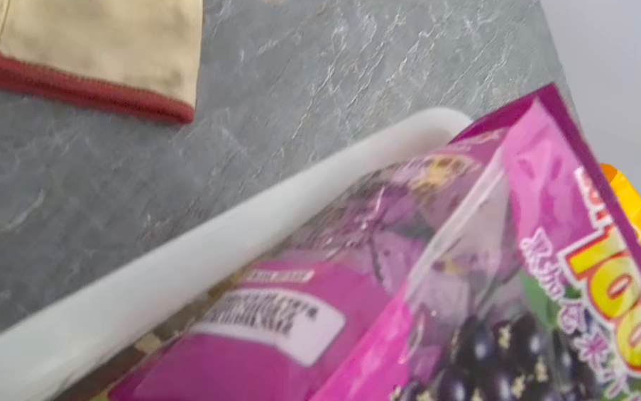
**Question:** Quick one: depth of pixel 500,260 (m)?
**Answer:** Roughly 0.123 metres

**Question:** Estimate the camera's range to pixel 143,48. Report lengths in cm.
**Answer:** Roughly 20.9 centimetres

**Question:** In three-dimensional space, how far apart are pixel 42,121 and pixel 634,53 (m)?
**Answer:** Roughly 0.497 metres

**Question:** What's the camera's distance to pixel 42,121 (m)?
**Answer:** Roughly 0.187 metres

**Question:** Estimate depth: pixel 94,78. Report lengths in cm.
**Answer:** Roughly 19.4 centimetres

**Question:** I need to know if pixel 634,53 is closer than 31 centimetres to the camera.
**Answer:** No

